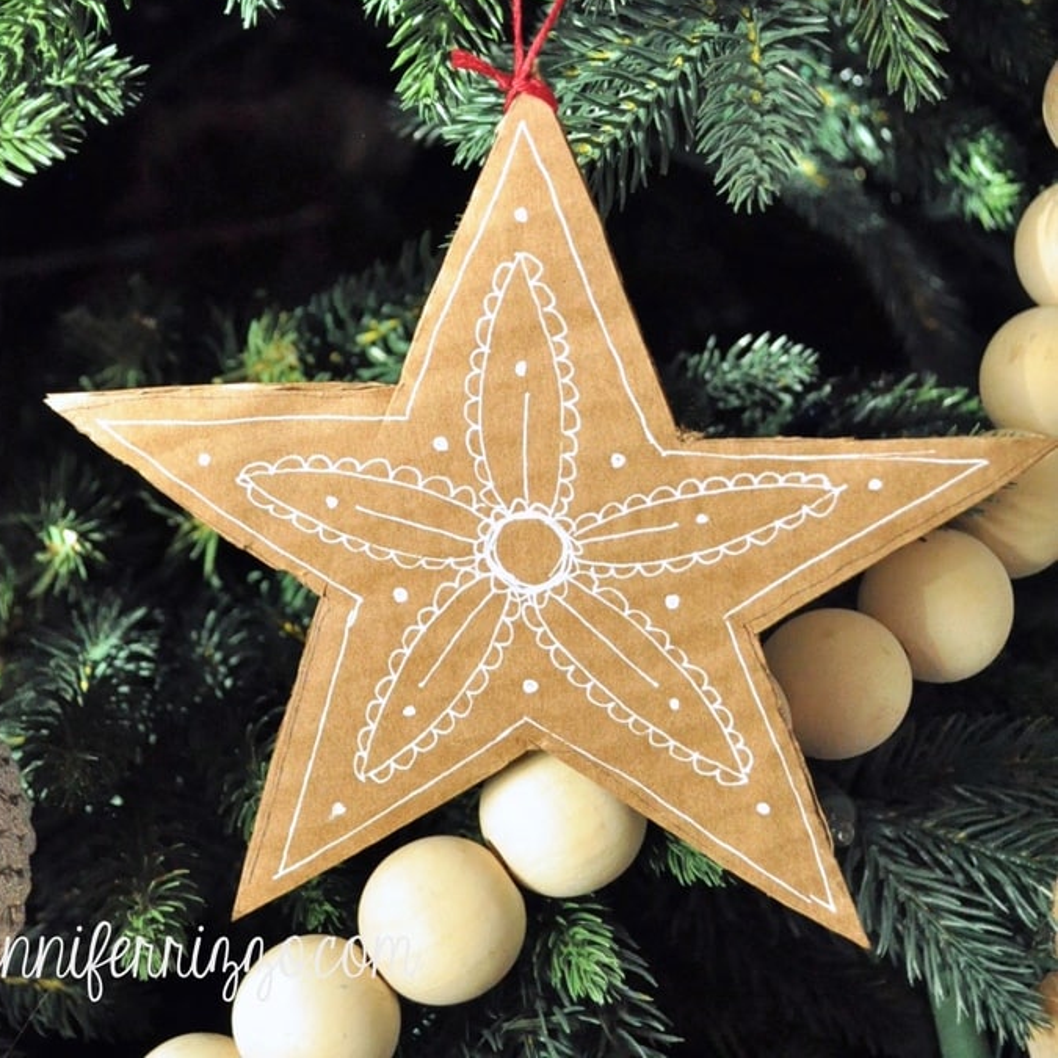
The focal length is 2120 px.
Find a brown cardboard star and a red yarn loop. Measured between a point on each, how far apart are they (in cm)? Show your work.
Brown cardboard star: pixel (538, 552), depth ≈ 32.1 cm
Red yarn loop: pixel (505, 79), depth ≈ 31.5 cm
Difference in the image plane ≈ 7.1 cm
Depth difference = 32.1 - 31.5 = 0.6 cm
Total distance = √(difference in the image plane² + depth difference²) = √(7.1² + 0.6²) = 7.1 cm
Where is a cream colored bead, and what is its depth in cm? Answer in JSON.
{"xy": [442, 920], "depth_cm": 32.5}
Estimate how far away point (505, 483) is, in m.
0.318
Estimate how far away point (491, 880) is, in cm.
33.1
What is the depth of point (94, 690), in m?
0.363
